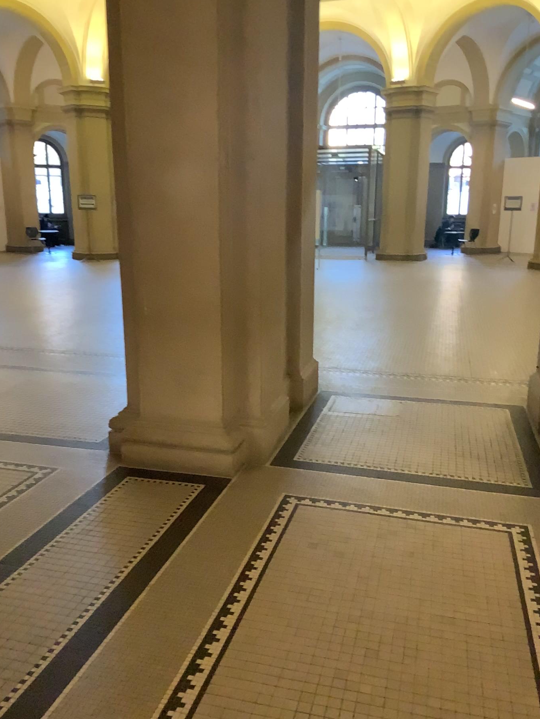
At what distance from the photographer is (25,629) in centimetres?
235

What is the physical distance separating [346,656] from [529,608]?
783mm

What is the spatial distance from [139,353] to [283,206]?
4.10 feet

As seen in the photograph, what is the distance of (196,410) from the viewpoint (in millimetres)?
3771

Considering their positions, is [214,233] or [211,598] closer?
[211,598]

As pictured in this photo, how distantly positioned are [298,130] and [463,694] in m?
3.05

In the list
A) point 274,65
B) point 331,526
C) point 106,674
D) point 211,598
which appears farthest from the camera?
point 274,65

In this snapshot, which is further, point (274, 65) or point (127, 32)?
point (274, 65)

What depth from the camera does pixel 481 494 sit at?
3490 millimetres

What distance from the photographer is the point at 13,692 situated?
6.67 ft

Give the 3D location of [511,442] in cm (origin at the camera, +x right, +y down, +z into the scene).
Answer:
(158, 55, 418)

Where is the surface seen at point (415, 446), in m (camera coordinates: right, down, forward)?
(0.95, 0.57, 4.18)

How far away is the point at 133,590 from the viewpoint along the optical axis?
102 inches

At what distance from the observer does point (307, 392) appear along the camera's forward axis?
15.1 feet

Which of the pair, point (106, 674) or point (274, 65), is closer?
point (106, 674)

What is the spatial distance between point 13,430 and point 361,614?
9.52ft

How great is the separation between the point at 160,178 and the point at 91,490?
175 cm

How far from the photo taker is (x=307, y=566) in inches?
109

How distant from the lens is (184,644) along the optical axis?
7.43 ft

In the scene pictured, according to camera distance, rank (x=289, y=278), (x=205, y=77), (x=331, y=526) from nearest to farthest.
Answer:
(x=331, y=526), (x=205, y=77), (x=289, y=278)

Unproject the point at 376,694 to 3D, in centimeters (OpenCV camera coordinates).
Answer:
(34, 107, 204)

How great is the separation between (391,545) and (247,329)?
1575mm

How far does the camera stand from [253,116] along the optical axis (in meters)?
3.68
